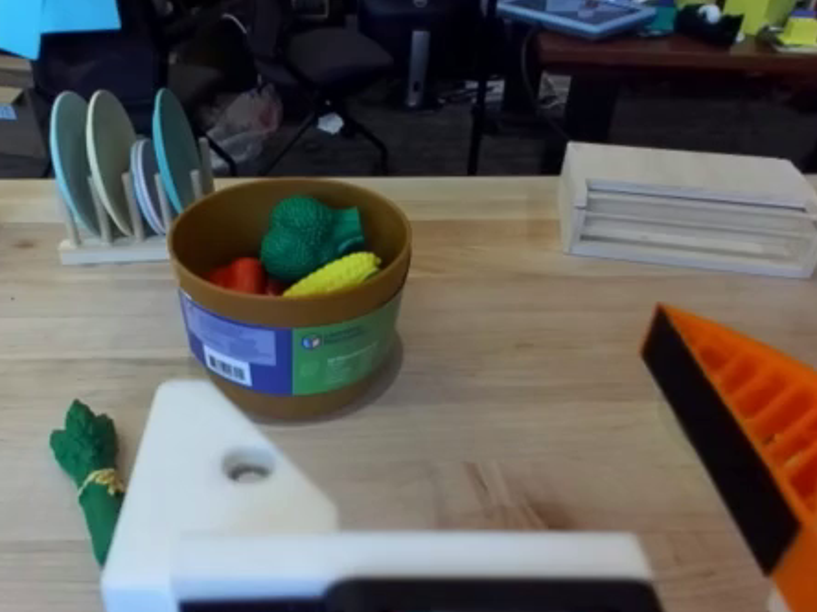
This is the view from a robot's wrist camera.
Prompt: What would you say the width of the bucket located at (291, 339) is?
Response: 12 centimeters.

Prompt: What's the as-the-crow-flies distance from the bucket located at (291, 339) to the dark green vegetable located at (89, 469)?
Response: 12 centimeters.

